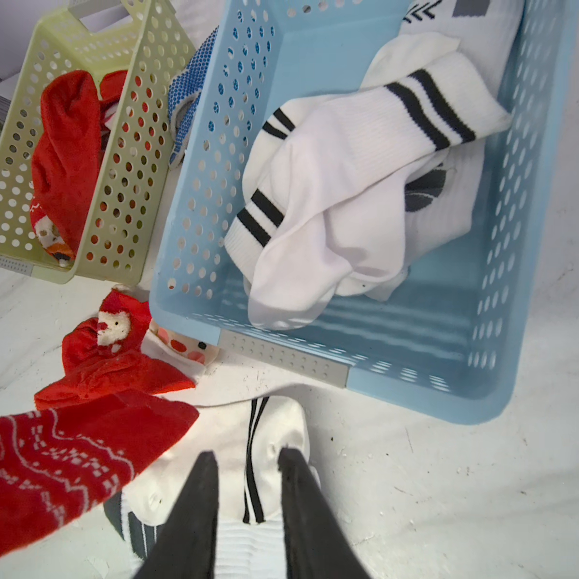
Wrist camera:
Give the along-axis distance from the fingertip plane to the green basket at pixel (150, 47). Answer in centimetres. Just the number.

31.6

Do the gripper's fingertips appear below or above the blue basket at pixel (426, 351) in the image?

below

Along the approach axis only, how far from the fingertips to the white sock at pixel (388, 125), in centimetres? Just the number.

17.3

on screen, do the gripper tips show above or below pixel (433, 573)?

above

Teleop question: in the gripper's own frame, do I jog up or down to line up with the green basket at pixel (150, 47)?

up

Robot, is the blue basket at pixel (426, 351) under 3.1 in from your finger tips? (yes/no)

no

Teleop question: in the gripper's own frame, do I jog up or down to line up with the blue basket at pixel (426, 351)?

down

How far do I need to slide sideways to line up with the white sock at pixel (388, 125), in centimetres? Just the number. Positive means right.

9.2

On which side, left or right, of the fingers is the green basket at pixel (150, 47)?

left

